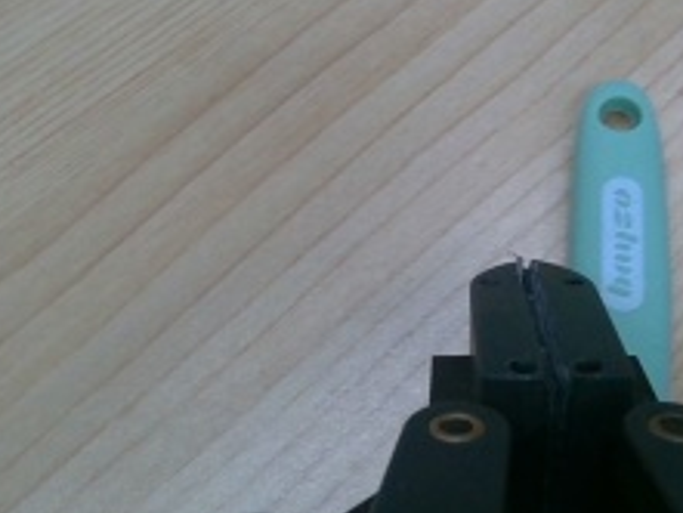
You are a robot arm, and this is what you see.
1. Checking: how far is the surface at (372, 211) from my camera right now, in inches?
5.1in
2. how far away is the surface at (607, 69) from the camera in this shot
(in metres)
0.131m
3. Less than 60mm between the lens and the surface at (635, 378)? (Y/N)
N
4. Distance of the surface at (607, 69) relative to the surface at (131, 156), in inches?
3.9in
